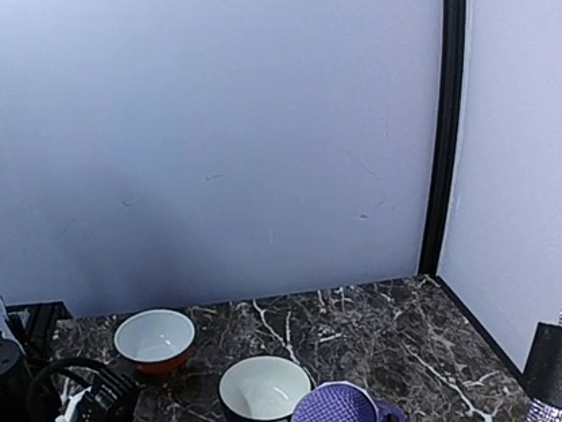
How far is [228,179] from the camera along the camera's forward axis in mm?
768

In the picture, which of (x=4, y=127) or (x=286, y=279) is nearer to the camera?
(x=4, y=127)

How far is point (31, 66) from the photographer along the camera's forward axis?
2.006 feet

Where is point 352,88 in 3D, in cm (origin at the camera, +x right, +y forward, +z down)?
(12.1, 75.5, -20.6)

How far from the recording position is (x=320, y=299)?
31.55 inches

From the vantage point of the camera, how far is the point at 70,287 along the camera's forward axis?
0.77m

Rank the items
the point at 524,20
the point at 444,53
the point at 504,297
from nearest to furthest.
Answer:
the point at 524,20 → the point at 504,297 → the point at 444,53

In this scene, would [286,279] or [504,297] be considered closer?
[504,297]

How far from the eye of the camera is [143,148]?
2.333 ft

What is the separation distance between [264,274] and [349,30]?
0.46 metres

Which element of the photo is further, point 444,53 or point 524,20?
point 444,53

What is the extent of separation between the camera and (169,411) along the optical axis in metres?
0.56

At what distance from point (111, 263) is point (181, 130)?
26.9cm

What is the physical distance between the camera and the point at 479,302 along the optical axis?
2.513 ft

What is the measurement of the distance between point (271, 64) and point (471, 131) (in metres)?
0.36

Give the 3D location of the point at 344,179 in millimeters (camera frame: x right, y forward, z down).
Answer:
(113, 820, -56)

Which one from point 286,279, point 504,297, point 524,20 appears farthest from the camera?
point 286,279

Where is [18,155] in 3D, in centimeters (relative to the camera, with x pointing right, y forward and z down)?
(-42.0, 65.9, -9.7)

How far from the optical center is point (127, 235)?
0.76 metres

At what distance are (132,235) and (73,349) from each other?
22.0 centimetres

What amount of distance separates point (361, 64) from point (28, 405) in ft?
2.23

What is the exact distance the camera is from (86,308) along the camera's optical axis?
0.80m

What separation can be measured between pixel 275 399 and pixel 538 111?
0.53 metres
